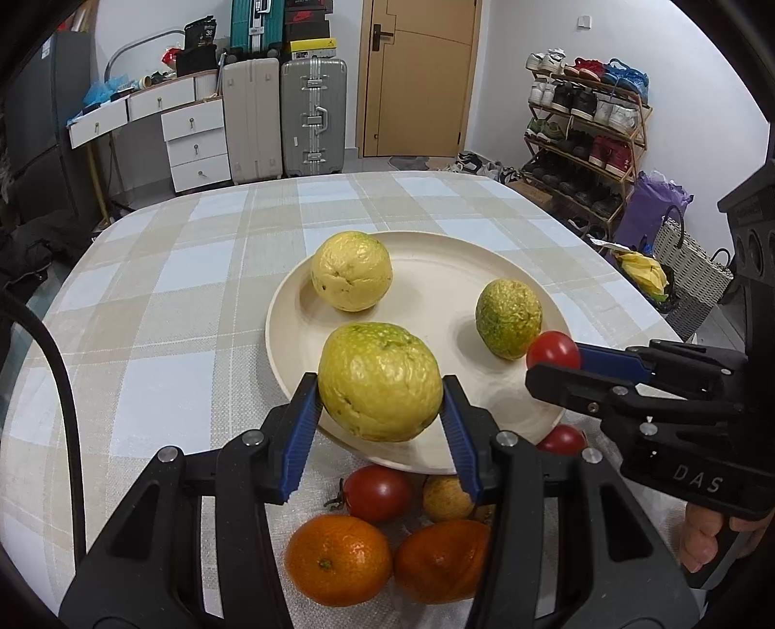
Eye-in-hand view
Question: Reading across the image the way English is read, which one comes earlier, the red tomato at (555, 348) or the yellow-green fruit at (378, 376)?
[1] the yellow-green fruit
[2] the red tomato
Answer: 1

Question: Looking from the camera, should the label 'the red tomato at (555, 348) is on the right of the yellow-green fruit at (378, 376)' be rejected?
[1] no
[2] yes
Answer: 1

